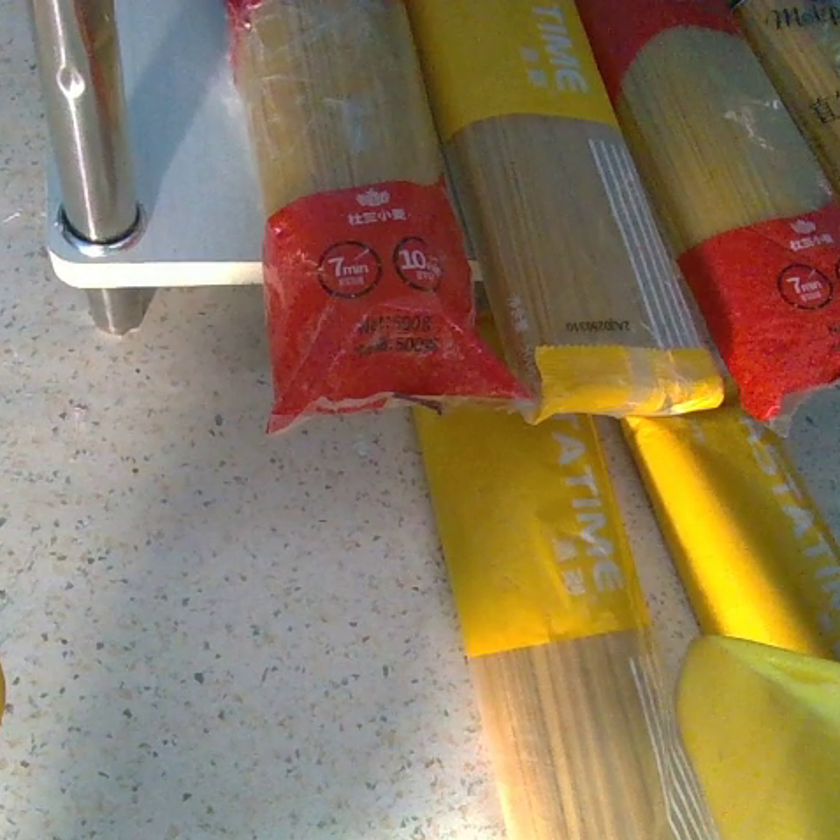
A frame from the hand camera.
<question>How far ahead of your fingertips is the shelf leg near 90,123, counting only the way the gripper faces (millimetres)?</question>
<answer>145mm.</answer>
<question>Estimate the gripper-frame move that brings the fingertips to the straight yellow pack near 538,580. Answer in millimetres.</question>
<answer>Right: 79mm / down: 104mm / forward: 144mm.</answer>
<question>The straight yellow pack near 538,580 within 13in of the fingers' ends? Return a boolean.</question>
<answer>True</answer>
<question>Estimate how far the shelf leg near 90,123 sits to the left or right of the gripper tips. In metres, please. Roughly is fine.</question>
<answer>Left: 0.07m.</answer>
